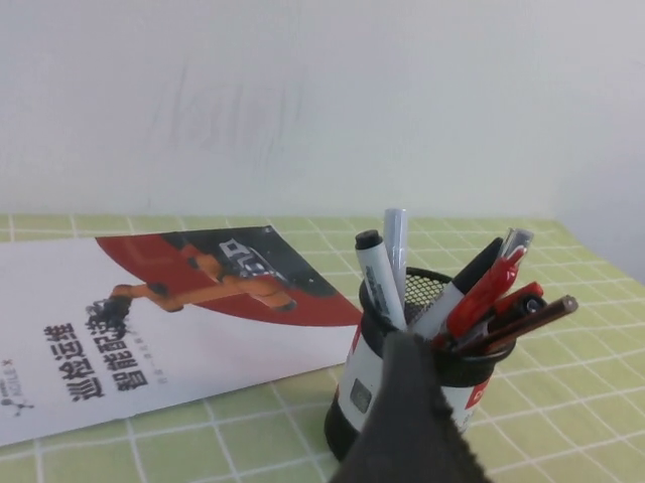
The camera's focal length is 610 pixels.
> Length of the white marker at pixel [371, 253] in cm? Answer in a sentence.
From one end to the other, the white marker at pixel [371, 253] is roughly 5.2 cm.
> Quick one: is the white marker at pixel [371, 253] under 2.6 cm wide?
yes
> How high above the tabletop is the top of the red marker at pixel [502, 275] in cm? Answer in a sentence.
Measured up from the tabletop, the highest point of the red marker at pixel [502, 275] is at 15.1 cm.
